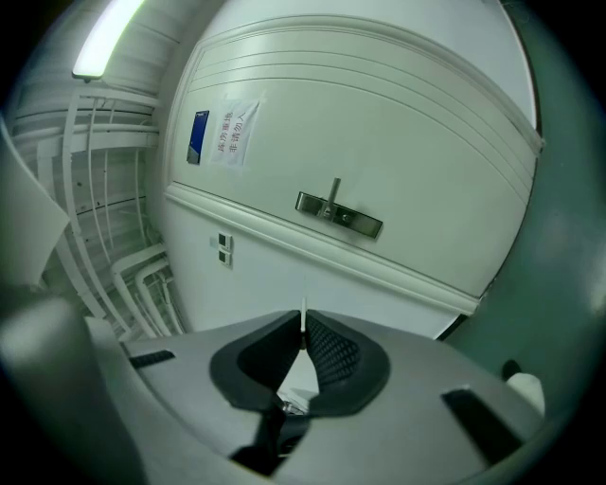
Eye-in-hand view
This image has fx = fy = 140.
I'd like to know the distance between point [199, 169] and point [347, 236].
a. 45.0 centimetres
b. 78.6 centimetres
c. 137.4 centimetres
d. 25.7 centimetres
b.
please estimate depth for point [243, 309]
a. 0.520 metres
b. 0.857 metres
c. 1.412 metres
b.
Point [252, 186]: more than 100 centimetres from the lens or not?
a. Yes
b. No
b.
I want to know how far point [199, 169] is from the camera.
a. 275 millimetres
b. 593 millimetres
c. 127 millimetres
b.
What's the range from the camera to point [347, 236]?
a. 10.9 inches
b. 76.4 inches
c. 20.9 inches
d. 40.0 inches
c.
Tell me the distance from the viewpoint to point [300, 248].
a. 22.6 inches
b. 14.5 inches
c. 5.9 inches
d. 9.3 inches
a.
